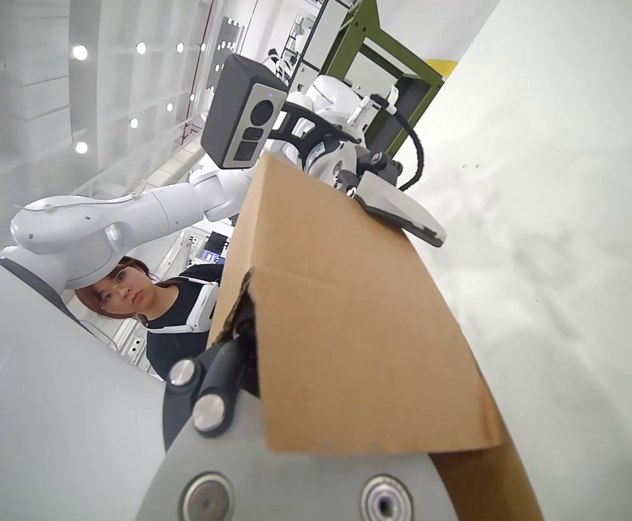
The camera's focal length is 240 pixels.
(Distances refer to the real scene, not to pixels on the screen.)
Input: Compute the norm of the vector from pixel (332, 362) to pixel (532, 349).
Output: 244 millimeters
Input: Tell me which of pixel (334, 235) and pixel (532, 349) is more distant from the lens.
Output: pixel (532, 349)
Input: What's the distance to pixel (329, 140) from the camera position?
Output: 221 millimeters
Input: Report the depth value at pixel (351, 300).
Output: 77 millimeters
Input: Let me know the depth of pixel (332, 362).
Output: 61 millimeters
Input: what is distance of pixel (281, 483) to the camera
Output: 47 millimeters
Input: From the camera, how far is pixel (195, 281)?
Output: 768 millimeters
